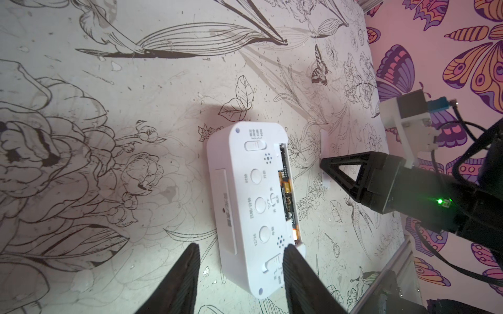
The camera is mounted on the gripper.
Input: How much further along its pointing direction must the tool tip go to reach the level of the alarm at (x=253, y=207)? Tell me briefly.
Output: Looking down the gripper's axis, the fingertips are behind the alarm at (x=253, y=207) by 4.8cm.
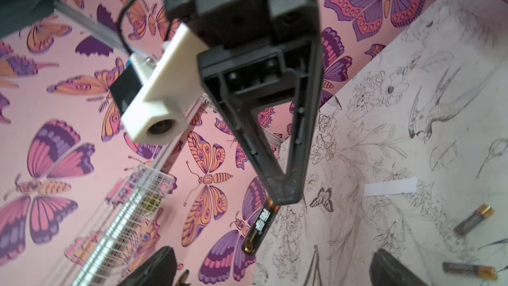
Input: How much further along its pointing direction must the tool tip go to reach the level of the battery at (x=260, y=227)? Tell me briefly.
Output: Looking down the gripper's axis, the fingertips are behind the battery at (x=260, y=227) by 1.9cm.
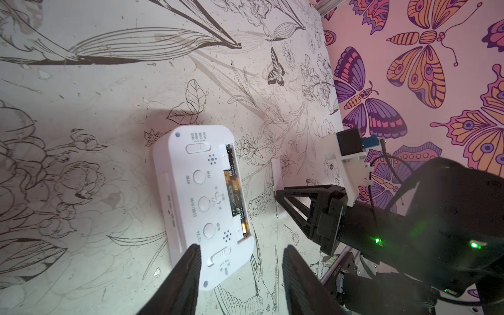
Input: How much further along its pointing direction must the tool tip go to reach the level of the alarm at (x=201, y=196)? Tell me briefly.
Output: Looking down the gripper's axis, the fingertips are behind the alarm at (x=201, y=196) by 6.4cm.
